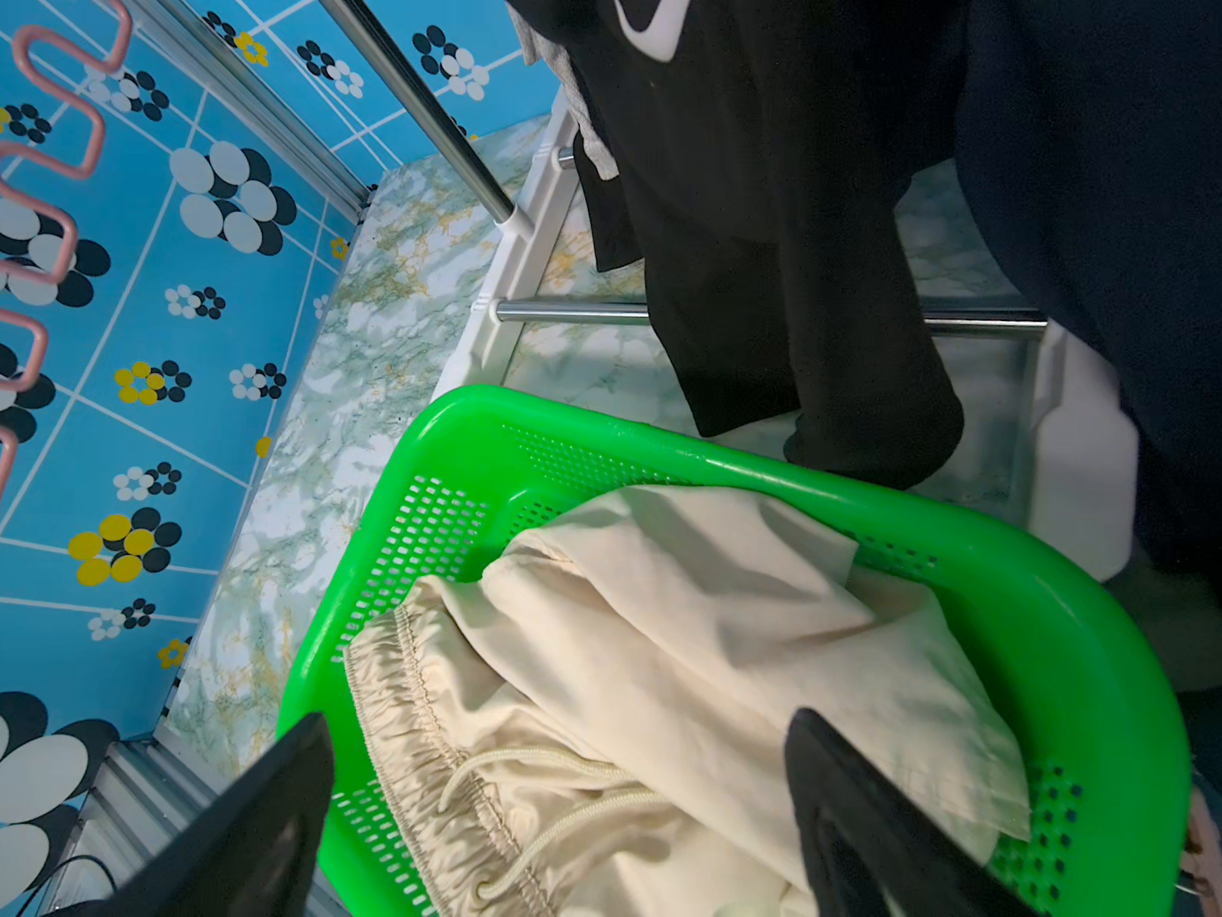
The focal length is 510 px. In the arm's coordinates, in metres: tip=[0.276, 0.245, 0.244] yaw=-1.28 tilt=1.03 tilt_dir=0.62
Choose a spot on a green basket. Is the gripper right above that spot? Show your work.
Green basket: pixel (502, 456)
Going straight down, the gripper lands at: (709, 741)
Offset right in the picture ~ -0.138 m
Offset up in the picture ~ 0.171 m
Picture right, in the arm's axes = (cos(yaw), sin(yaw)) = (cos(-1.28), sin(-1.28)) = (0.287, -0.958)
Picture up, in the arm's axes = (-sin(yaw), cos(yaw)) = (0.958, 0.287)
Move = offset right * picture right + offset up * picture up = -0.138 * (0.287, -0.958) + 0.171 * (0.958, 0.287) = (0.124, 0.181) m
Target = tip + move = (0.276, 0.245) + (0.124, 0.181) = (0.400, 0.426) m
Distance to move = sqrt(0.124**2 + 0.181**2) = 0.219 m
Lined up (within 0.02 m)? 0.219 >= 0.02, so no
